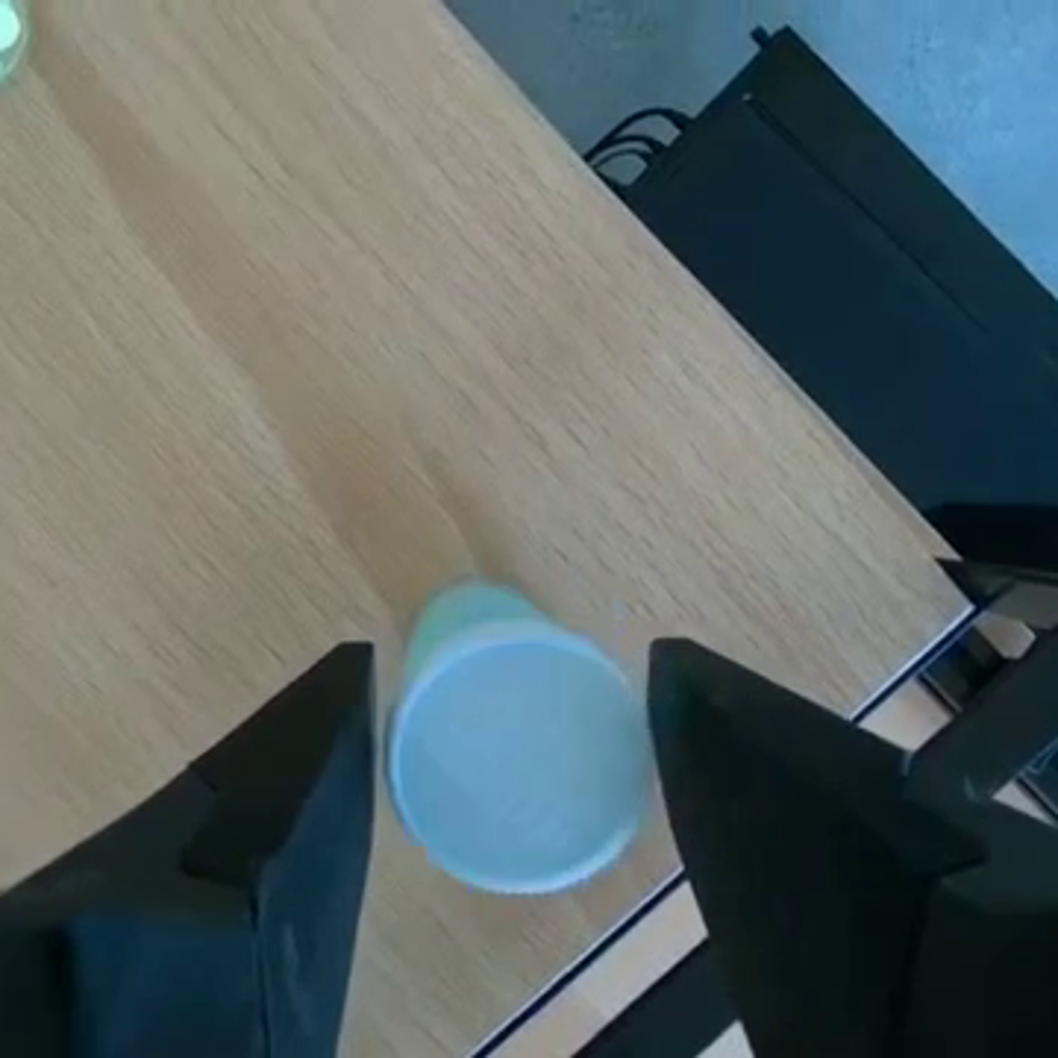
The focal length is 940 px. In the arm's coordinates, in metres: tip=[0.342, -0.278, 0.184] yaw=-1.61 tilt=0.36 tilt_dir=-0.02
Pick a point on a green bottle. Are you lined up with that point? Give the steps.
Green bottle: at (506, 762)
Where the gripper would land: (512, 679)
Error right in the picture ~ -0.002 m
Error up in the picture ~ -0.008 m
Picture right, in the arm's axes = (cos(yaw), sin(yaw)) = (cos(-1.61), sin(-1.61)) = (-0.039, -0.999)
Picture up, in the arm's axes = (-sin(yaw), cos(yaw)) = (0.999, -0.039)
Move = error right * picture right + error up * picture up = -0.002 * (-0.039, -0.999) + (-0.008) * (0.999, -0.039) = (-0.008, 0.002) m
Target = tip + move = (0.342, -0.278) + (-0.008, 0.002) = (0.334, -0.276) m
Distance to move = sqrt((-0.008)**2 + 0.002**2) = 0.008 m
Lined up (within 0.02 m)? 0.008 < 0.02, so yes
